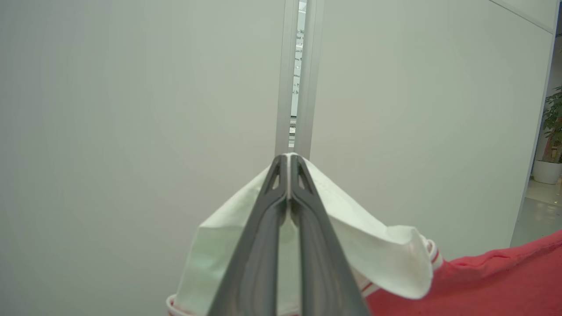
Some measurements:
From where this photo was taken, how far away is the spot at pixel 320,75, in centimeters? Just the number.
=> 46.7
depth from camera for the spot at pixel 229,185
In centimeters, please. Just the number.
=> 44.4
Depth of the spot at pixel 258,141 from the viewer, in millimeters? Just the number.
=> 450
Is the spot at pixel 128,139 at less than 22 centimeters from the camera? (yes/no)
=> no
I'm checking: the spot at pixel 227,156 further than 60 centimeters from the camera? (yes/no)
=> no
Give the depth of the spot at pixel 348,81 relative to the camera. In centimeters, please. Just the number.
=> 48.9
